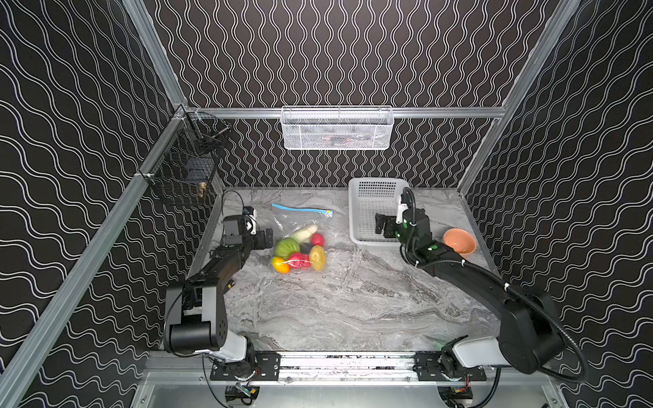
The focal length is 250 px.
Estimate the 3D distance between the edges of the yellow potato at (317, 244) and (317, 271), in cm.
9.6
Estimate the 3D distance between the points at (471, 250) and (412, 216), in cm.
46.1
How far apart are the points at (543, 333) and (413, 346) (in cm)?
42.4
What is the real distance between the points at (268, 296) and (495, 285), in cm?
69.0
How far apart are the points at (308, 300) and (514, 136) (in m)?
0.95
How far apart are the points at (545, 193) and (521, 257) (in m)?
0.52
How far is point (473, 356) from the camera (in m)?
0.59
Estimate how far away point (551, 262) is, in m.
0.75
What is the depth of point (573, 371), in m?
0.68
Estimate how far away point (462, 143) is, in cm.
107.4
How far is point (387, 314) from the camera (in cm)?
86.0
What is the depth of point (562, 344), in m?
0.44
